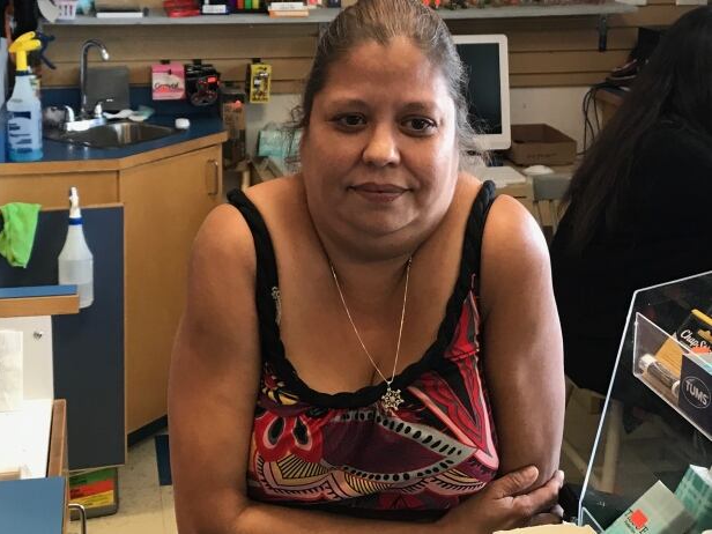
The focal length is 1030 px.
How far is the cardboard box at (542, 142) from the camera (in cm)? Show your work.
Edges: (508, 150), (577, 150)
Actual size ≈ 27.5 cm
Apparent size = 577 - 508 = 69 px
Distance from the camera = focal length × actual size / apparent size = 1030 × 27.5 / 69 = 410.5 cm
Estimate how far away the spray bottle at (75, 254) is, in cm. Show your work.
Edges: (79, 196), (79, 307)
Actual size ≈ 32.6 cm
Apparent size = 307 - 196 = 111 px
Distance from the camera = focal length × actual size / apparent size = 1030 × 32.6 / 111 = 302.5 cm
